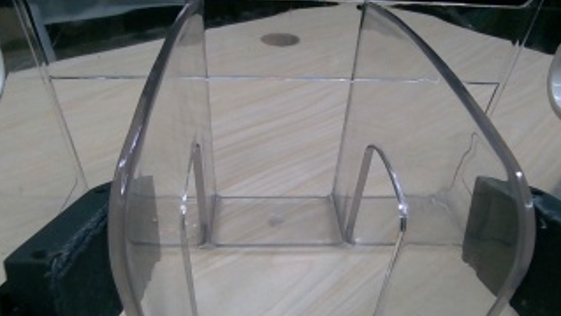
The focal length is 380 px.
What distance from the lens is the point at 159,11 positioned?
0.179 metres

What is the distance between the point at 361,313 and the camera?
0.627 ft

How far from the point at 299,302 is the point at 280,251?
0.109 ft

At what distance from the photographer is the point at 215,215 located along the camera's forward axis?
9.35 inches

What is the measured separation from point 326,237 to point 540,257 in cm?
15.9

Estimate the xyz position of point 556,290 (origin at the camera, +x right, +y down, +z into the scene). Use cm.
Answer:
(5.0, 2.4, 6.9)

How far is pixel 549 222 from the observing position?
70 millimetres

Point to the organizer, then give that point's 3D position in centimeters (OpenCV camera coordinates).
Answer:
(282, 176), at (0.1, 1.3, 26.5)

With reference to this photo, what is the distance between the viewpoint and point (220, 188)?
10.07 inches

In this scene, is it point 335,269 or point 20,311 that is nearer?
point 20,311

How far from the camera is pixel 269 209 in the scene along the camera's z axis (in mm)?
244

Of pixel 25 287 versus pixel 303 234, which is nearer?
pixel 25 287

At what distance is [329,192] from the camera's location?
0.846 ft

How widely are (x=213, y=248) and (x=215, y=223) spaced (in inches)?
0.75

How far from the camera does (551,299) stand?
7.0cm

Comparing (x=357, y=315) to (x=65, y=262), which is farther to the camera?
(x=357, y=315)

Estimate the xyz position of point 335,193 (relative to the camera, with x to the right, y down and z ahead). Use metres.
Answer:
(0.036, 0.024, 0.255)

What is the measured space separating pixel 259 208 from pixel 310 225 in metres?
0.035
